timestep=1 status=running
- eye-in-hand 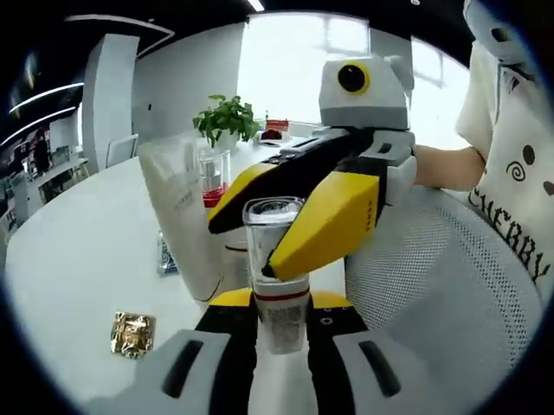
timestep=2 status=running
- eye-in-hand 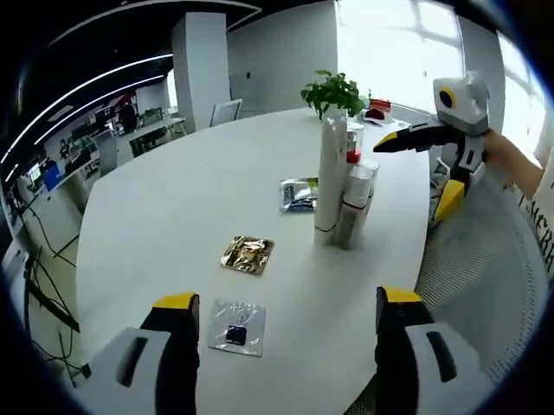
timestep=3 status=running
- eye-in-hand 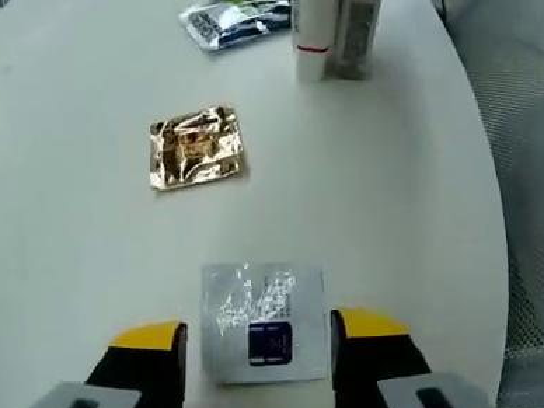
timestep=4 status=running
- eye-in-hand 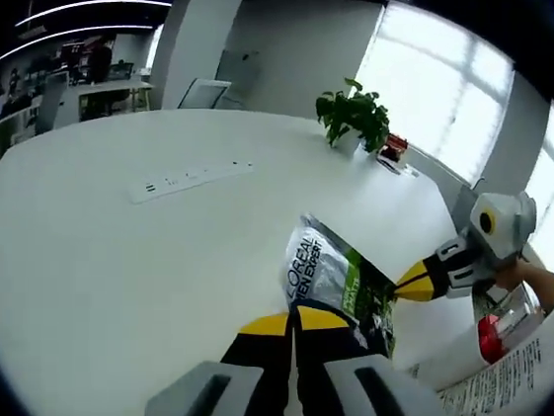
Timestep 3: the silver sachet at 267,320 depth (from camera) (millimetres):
146
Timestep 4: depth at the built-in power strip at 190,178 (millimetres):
348
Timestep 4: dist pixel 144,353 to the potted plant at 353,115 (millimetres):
914
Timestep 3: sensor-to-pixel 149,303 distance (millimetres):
148
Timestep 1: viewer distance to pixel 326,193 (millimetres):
62
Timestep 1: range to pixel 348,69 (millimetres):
103
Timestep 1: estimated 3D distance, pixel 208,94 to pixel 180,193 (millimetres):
2734
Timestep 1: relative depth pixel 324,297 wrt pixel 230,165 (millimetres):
-604
